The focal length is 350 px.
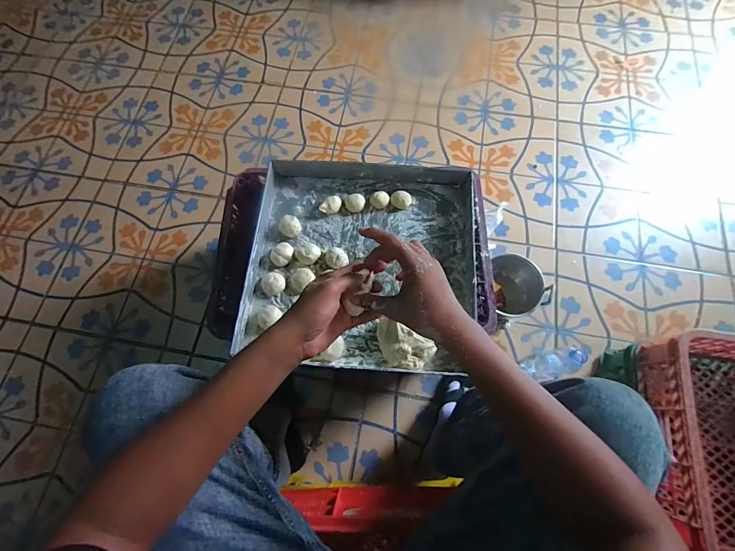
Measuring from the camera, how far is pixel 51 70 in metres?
1.28

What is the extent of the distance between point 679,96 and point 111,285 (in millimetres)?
2107

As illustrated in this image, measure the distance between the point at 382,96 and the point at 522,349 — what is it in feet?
3.27

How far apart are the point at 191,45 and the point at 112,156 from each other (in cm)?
54.9

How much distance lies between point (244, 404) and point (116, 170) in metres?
1.18

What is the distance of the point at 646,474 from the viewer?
372 millimetres

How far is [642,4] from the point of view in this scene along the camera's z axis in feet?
4.78

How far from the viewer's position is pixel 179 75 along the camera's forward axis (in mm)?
1308

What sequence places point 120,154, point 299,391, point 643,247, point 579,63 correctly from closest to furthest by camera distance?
point 299,391, point 643,247, point 120,154, point 579,63

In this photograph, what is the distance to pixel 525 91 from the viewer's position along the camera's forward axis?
1278mm

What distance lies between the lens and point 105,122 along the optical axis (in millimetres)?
1233

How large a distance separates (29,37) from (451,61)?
5.229 ft

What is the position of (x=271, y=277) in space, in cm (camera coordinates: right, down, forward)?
(-19.9, 0.4, 72.2)

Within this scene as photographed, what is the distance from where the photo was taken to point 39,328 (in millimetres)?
1013

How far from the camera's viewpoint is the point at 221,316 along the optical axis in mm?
773

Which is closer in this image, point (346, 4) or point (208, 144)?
point (208, 144)

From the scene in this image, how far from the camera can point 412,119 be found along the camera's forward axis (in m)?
1.23

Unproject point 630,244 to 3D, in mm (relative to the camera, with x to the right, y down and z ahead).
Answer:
(809, -95, 1073)

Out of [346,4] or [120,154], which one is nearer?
[120,154]

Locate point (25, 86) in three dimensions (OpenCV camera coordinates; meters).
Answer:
(-1.226, -0.677, 1.250)

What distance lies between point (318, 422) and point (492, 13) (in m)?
1.63

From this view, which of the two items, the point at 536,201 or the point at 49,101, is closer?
the point at 536,201

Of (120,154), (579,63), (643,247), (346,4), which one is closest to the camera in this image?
(643,247)
